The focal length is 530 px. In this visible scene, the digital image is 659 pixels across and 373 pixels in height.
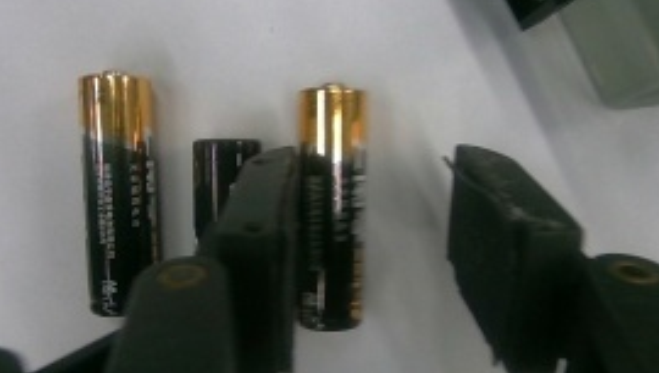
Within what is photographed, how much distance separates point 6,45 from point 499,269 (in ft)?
0.366

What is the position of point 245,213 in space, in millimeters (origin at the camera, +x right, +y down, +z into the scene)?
(-12, 4, 76)

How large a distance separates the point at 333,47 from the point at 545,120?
0.049 meters

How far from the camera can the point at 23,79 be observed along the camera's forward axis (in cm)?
11.7

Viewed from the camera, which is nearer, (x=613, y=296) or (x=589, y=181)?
(x=613, y=296)

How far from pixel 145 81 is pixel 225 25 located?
0.021 meters

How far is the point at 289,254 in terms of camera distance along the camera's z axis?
0.078 metres

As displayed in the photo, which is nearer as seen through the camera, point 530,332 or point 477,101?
point 530,332

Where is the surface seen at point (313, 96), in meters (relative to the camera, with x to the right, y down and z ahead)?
(-0.003, -0.018, 0.104)

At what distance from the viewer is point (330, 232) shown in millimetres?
104

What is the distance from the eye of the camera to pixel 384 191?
11.6 centimetres

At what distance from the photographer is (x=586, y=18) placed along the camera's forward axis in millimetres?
99

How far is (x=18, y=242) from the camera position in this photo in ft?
0.393

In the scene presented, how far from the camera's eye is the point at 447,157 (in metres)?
0.116

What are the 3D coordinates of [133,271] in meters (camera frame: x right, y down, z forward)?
(-0.040, 0.017, 0.107)

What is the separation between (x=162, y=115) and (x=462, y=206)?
0.221 feet

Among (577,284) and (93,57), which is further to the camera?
(93,57)

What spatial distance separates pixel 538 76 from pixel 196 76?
0.241ft

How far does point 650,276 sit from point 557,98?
5.4cm

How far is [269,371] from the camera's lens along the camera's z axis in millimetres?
76

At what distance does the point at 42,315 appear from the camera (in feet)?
0.397
